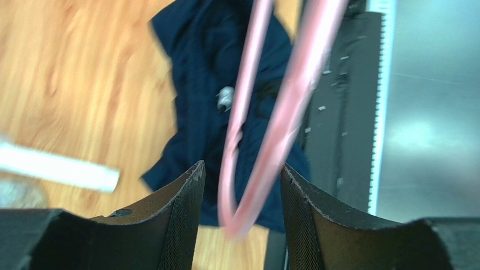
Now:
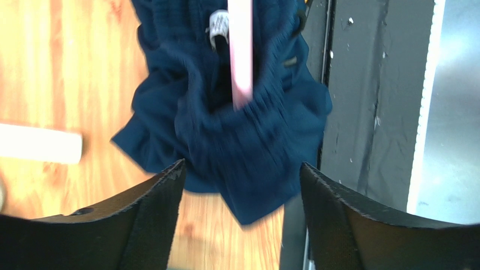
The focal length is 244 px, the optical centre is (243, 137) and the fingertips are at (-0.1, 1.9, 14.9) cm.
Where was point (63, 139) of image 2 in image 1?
[102, 171]
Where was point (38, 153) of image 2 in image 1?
[81, 179]
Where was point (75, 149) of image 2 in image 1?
[112, 181]
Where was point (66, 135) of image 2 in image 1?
[105, 169]
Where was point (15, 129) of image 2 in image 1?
[68, 161]
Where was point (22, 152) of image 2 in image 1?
[71, 179]
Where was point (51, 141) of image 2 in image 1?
[93, 172]
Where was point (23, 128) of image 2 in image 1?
[74, 161]
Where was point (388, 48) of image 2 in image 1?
[348, 129]
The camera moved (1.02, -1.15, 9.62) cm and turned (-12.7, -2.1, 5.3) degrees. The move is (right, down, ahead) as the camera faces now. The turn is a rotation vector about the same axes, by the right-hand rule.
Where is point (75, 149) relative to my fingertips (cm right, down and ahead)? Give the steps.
Same point in image 1: (112, 181)
Lens distortion: small
Without the rotation = (112, 181) rotated by (12.7, 2.1, -5.3) degrees = (128, 137)
Shift in x = 128 − 75 = 53 px
Pixels from centre = 128 − 243 = -115 px
Depth = (focal length × move right − pixels from centre × move ahead) / shift = (244 × 1.02 − (-115) × 9.62) / 53 = (248.88 − (-1106.3)) / 53 = 1355.18 / 53 = 25.6 cm
Right of the camera ≈ -17.8 cm
Down from the camera ≈ 1.3 cm
From the fingertips = (right, down, depth) − fingertips = (-17.8, 1.3, 25.6) − (-0.1, 1.9, 14.9) = (-17.7, -0.6, 10.7) cm
Between the fingers? no
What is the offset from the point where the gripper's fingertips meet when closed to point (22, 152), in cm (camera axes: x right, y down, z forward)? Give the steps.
Same point in image 1: (71, 179)
Lens distortion: small
Without the rotation = (71, 179) rotated by (12.7, 2.1, -5.3) degrees = (89, 139)
Shift in x = 89 − 22 = 67 px
Pixels from centre = 89 − 243 = -154 px
Depth = (focal length × move right − pixels from centre × move ahead) / shift = (244 × 1.02 − (-154) × 9.62) / 67 = (248.88 − (-1481.48)) / 67 = 1730.36 / 67 = 25.8 cm
Right of the camera ≈ -23.7 cm
Down from the camera ≈ 1.7 cm
From the fingertips = (right, down, depth) − fingertips = (-23.7, 1.7, 25.8) − (-0.1, 1.9, 14.9) = (-23.6, -0.2, 10.9) cm
Between the fingers? no
